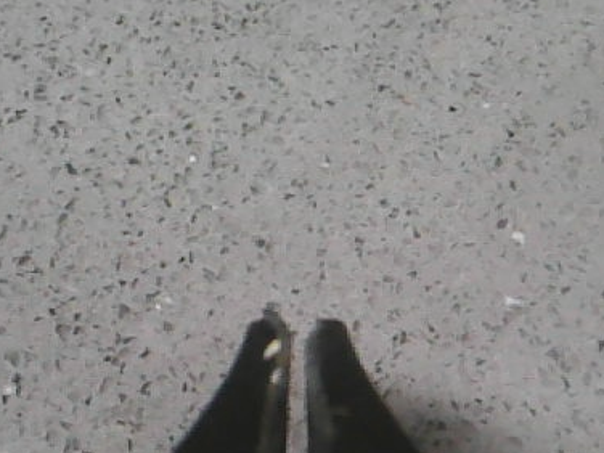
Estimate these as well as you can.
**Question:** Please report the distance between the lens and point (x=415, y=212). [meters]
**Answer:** About 0.228 m.

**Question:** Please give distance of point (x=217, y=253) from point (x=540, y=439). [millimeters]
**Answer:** About 97 mm.

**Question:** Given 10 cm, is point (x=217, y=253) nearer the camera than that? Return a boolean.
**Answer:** false

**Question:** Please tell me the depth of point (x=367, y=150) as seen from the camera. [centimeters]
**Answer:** Close to 23.3 cm.

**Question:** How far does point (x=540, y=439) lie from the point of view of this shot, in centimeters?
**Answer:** It's 21.0 cm away.

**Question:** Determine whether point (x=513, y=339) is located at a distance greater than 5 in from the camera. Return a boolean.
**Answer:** true

